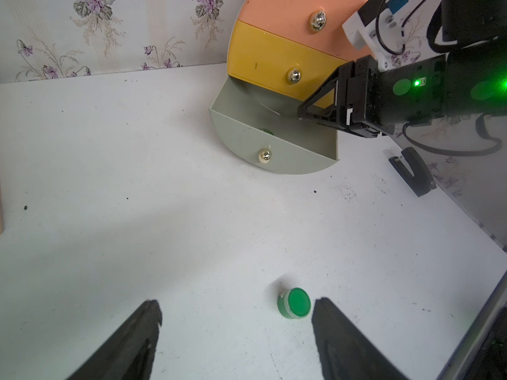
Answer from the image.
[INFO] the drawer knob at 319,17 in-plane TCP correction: 4.3 in to the right, then 5.9 in up
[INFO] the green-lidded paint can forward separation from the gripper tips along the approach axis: 4.8 in
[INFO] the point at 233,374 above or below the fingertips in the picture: below
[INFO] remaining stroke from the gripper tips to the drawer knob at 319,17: 11.3 in
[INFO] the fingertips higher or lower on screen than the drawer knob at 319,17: lower
